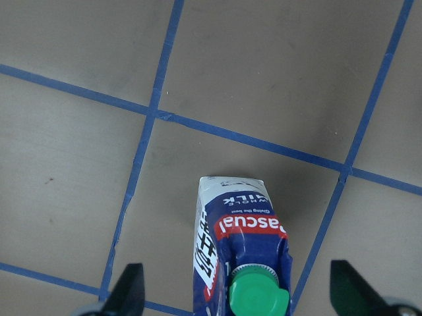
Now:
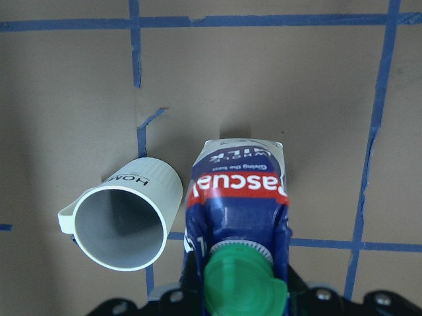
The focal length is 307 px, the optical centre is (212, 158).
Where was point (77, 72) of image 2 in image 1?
out of view
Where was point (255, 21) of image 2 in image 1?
[41, 81]
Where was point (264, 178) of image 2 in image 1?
moved
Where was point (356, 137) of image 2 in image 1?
[113, 199]
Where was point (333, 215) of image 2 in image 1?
[87, 262]
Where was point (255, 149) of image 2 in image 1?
moved
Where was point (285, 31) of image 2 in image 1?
[65, 97]
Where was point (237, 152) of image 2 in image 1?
moved
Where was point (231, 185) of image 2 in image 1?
moved
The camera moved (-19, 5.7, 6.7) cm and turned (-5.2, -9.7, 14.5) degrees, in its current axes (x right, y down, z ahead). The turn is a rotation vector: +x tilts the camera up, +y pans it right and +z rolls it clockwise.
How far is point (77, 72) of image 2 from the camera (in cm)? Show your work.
Same point in image 1: out of view, so can't triangulate
Depth by eye ≈ 32.2 cm
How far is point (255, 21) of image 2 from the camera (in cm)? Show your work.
Same point in image 1: (41, 81)
Lens distortion: small
Corrected for the turn = (41, 81) rotated by (5.2, 9.7, -14.5) degrees = (85, 95)
Parallax in x = 85 - 255 = -170 px
Pixels from centre = 85 - 212 = -127 px
Depth = (focal length · move right - pixels from centre · move ahead) / parallax = (307 · (-19) - (-127) · 6.7) / (-170) = (-5833 - (-850.9)) / (-170) = -4982.1 / (-170) = 29.3 cm
